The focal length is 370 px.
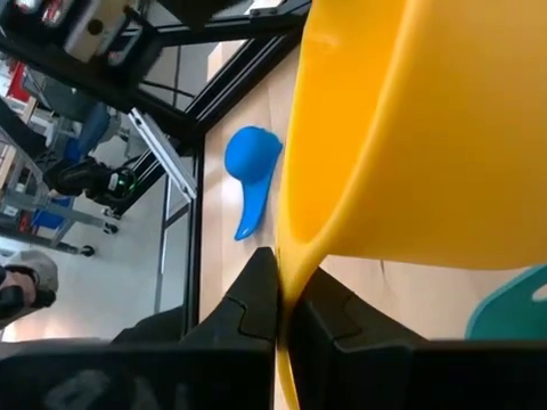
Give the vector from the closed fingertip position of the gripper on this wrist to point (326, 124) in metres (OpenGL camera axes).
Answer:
(0.017, 0.048, -0.030)

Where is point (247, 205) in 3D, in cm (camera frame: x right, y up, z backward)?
(-2.8, -0.1, -39.3)

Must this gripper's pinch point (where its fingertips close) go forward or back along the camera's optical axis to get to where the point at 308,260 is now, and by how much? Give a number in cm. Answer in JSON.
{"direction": "back", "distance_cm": 3.3}

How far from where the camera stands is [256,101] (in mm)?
468

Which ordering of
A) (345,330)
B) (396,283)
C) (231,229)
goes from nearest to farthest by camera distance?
1. (345,330)
2. (396,283)
3. (231,229)

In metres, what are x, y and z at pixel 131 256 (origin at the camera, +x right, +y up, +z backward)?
(-1.043, -0.380, -2.626)

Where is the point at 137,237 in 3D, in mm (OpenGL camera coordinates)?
(-1021, -243, -2683)

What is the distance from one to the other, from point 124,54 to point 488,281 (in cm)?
21.9

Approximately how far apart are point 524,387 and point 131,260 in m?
2.80

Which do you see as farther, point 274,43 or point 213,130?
point 213,130

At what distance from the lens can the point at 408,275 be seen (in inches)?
9.61

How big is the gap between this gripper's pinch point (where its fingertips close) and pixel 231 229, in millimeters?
310

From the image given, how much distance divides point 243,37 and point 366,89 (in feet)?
1.07

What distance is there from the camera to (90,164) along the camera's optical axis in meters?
0.65

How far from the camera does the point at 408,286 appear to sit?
0.792 ft

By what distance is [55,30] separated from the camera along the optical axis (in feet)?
0.45

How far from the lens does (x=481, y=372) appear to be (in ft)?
0.12

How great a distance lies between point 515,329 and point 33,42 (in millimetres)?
228

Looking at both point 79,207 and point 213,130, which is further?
point 79,207

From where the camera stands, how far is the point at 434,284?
0.23 metres

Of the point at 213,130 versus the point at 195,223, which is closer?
the point at 195,223

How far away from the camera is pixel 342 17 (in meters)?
0.14

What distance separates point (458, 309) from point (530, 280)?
7.5cm

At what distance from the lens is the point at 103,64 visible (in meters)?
0.15

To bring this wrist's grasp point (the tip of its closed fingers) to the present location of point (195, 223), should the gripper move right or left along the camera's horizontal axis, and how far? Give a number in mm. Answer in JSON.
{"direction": "left", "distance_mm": 106}

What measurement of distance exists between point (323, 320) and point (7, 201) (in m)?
3.43

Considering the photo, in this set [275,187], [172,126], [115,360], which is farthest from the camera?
[172,126]
